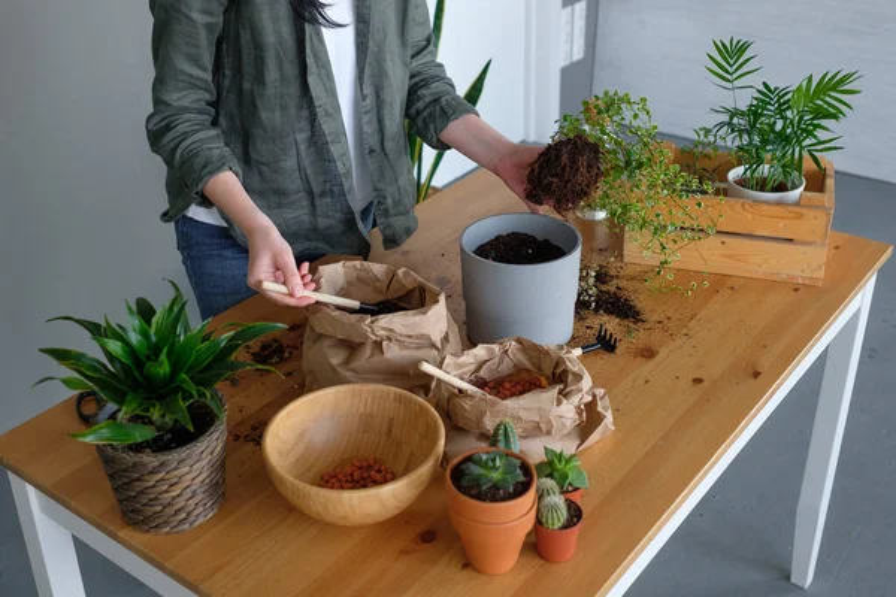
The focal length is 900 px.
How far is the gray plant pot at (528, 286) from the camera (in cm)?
123.7
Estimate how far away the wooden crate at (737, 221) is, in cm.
143.9
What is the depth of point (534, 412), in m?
1.078
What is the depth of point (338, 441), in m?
1.062
